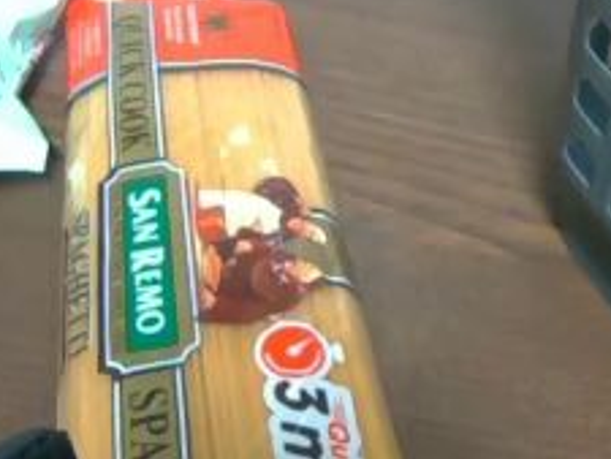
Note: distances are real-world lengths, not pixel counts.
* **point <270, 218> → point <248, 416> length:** 2.8 inches
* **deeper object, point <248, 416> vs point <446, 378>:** Point <446, 378>
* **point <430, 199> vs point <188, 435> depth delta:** 4.3 inches
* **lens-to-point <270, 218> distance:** 11.2 inches
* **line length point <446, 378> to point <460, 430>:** 0.7 inches
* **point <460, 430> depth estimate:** 10.6 inches
